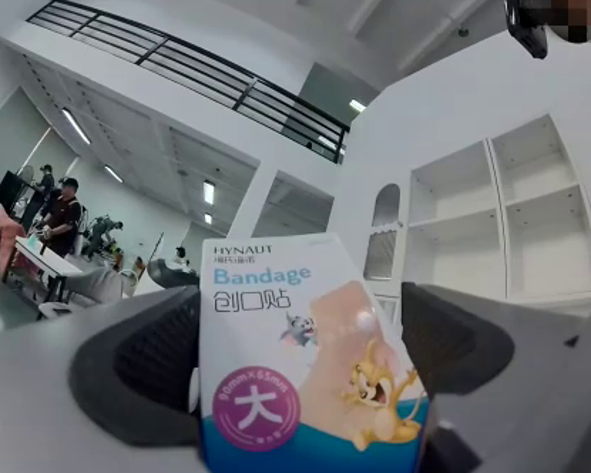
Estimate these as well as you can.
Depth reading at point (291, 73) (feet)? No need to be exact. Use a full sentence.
Point (291, 73) is at a depth of 10 feet.

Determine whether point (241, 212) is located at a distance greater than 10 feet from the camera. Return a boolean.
false

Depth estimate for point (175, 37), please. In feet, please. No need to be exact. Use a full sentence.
From the lens, point (175, 37) is about 6 feet away.

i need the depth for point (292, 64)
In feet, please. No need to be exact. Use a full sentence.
The camera sees point (292, 64) at a depth of 10 feet.

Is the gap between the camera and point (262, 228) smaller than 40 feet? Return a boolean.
true

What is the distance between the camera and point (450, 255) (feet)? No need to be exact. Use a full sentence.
Point (450, 255) appears at a camera distance of 3 feet.

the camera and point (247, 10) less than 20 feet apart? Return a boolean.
true

